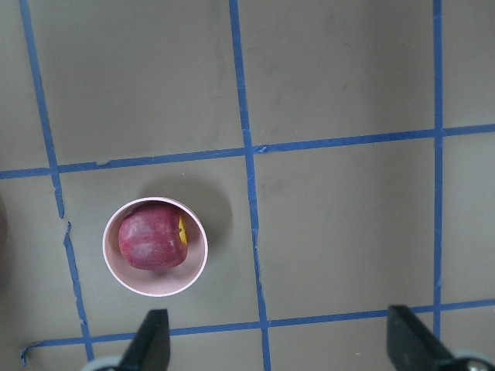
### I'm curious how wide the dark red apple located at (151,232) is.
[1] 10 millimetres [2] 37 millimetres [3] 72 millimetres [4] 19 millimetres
3

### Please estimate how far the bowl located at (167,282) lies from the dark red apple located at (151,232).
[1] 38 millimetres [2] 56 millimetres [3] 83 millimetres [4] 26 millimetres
3

